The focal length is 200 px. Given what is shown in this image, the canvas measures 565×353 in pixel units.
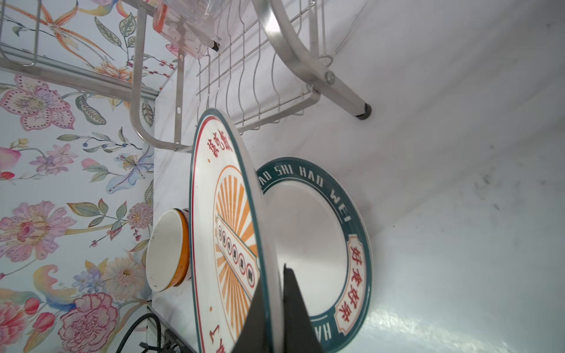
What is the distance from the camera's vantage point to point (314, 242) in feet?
0.74

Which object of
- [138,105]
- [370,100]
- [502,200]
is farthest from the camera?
[138,105]

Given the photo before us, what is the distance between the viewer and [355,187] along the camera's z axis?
0.21 metres

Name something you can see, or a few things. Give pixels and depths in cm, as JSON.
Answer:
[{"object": "orange bowl", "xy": [166, 249], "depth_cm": 36.4}, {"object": "green lettered plate", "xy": [305, 238], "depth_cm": 23.4}]

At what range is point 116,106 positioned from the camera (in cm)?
74.0

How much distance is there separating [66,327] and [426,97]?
3.172 feet

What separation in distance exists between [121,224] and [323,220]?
2.545 ft

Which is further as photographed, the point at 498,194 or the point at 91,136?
the point at 91,136

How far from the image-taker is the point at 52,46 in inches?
22.56

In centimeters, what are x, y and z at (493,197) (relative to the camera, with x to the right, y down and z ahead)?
(15.4, 2.0, 13.9)

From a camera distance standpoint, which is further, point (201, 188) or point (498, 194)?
point (201, 188)

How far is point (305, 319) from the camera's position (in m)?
0.06

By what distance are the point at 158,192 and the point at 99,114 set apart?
0.34 m

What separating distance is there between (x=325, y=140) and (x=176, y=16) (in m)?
0.30

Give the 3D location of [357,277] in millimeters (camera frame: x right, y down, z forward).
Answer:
(74, 92, 177)

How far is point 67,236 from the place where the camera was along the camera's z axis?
60.0 centimetres

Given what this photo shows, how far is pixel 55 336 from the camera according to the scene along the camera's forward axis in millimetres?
554

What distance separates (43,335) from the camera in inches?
21.28
